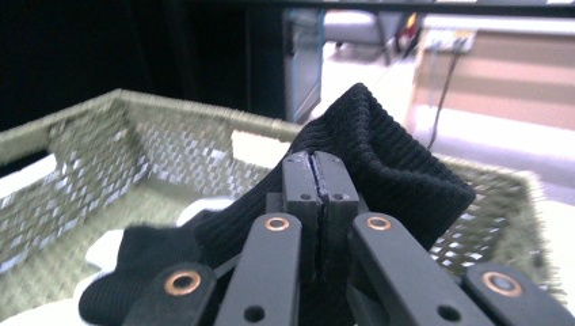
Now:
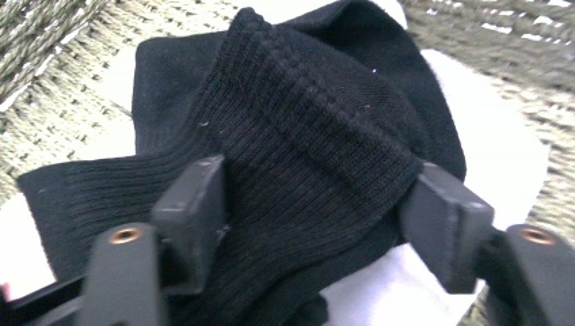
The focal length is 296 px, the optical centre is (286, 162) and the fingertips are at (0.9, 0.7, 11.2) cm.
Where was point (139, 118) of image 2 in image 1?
[121, 258]
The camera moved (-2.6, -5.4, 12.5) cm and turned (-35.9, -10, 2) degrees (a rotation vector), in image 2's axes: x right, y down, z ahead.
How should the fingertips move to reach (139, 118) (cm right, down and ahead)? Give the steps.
Same point in image 1: (121, 258)
Lens distortion: too large to triangulate
Estimated depth ≈ 13.7 cm
Right of the camera = (x - centre x) · depth / focal length = (139 - 286) · 13.7 / 296 = -6.8 cm
Down from the camera = (y - centre y) · depth / focal length = (118 - 162) · 13.7 / 296 = -2.0 cm
Offset = (right, down, depth) - fingertips = (-6.8, -2.0, 13.7) - (0.9, 0.7, 11.2) = (-7.7, -2.7, 2.5) cm
Would the fingertips close on that exact spot? no
